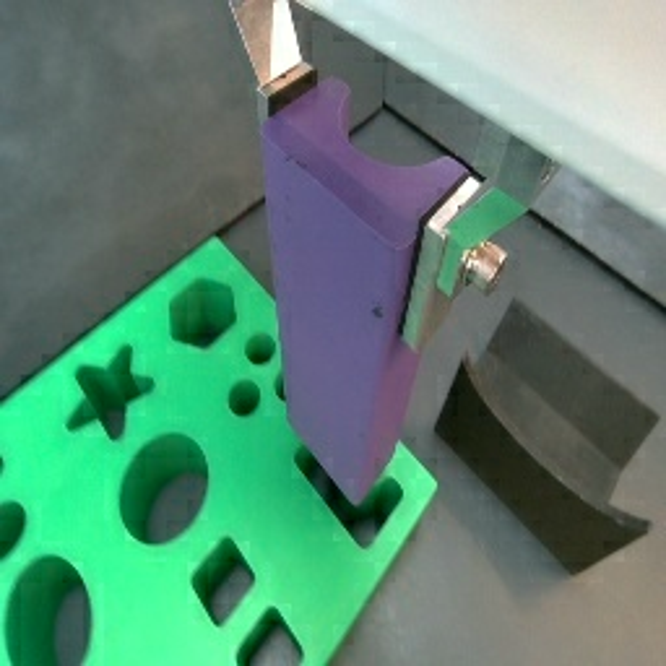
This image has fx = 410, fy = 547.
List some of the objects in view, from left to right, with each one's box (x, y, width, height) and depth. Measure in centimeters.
- green board with holes: [0, 239, 434, 427], 27.5 cm
- black curved block: [437, 302, 221, 270], 31.1 cm

